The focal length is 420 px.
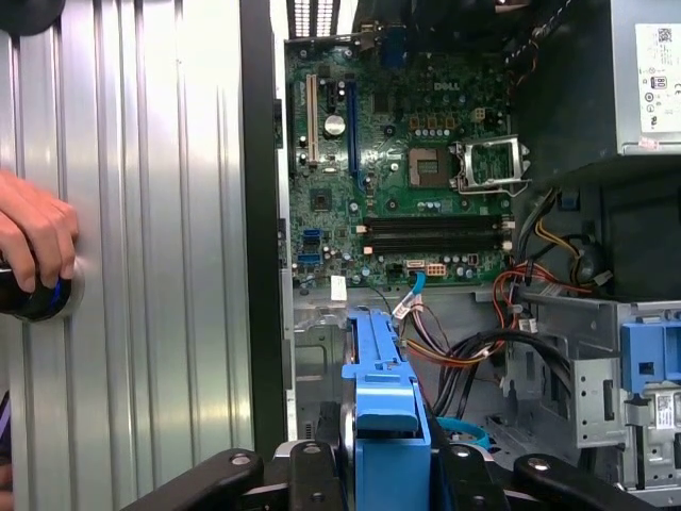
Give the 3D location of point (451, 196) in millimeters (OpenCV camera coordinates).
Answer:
(114, -66, 432)

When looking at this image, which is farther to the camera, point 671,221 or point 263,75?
point 671,221

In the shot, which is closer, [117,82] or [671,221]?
[671,221]

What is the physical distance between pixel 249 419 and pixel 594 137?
15.78 inches

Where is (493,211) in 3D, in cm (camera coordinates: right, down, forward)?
(15.8, -5.1, 43.4)

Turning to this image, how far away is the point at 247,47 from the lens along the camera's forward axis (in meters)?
0.259

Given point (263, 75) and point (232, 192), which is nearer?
point (263, 75)

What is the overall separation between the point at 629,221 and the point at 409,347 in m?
0.256

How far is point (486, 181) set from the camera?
16.52 inches

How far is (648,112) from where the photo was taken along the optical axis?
29.7cm

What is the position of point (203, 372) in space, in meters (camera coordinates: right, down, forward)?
(-0.139, 0.113, 0.427)

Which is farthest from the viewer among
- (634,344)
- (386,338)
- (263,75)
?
(634,344)

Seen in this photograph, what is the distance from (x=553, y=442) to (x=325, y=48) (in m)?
0.434

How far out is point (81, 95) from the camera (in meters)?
0.419

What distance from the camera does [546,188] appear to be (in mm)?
431

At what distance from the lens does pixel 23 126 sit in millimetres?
415

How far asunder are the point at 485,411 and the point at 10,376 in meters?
0.482

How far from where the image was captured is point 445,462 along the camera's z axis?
107 mm

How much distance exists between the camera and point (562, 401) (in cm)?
36.3

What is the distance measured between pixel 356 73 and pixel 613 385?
35.3cm

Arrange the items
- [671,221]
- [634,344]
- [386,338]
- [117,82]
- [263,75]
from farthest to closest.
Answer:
[117,82]
[671,221]
[634,344]
[263,75]
[386,338]

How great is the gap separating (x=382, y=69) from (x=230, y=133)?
0.554ft

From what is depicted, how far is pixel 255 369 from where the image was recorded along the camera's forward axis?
0.847 feet
